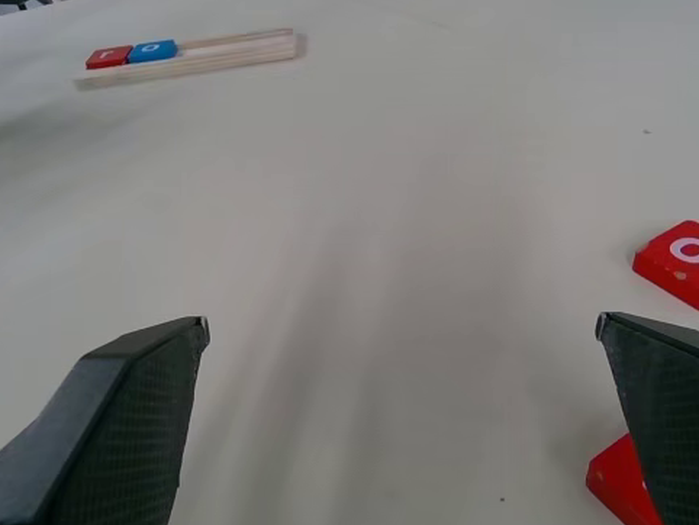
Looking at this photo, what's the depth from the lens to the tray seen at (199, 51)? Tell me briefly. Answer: Close to 44.6 centimeters.
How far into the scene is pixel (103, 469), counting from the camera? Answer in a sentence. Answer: It's roughly 6.4 centimeters from the lens.
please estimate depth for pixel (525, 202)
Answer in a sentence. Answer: The camera is 24.3 centimeters from pixel (525, 202).
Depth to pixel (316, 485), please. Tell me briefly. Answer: Roughly 15.1 centimeters from the viewpoint.
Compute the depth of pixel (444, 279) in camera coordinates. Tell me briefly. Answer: 21.3 centimeters, roughly.
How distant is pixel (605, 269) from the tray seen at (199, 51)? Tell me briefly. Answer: 36.0 centimeters or so.
